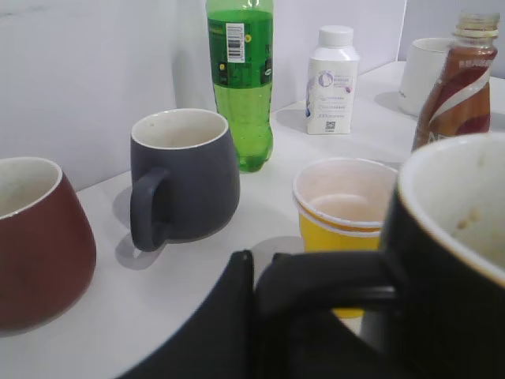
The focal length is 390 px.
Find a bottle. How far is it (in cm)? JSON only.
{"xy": [241, 24], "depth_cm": 34.5}
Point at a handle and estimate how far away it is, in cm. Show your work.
Pixel: (150, 233)
Edge pixels: (149, 170), (149, 251)
Size in pixels = 251 - 170 = 81 px
Physical size ≈ 5.8 cm
Depth = focal length * physical size / size in pixels = 390 * 5.8 / 81 = 27.9 cm
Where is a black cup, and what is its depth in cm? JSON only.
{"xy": [432, 286], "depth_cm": 7.3}
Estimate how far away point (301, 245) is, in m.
0.31
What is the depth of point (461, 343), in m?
0.07
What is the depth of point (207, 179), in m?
0.30
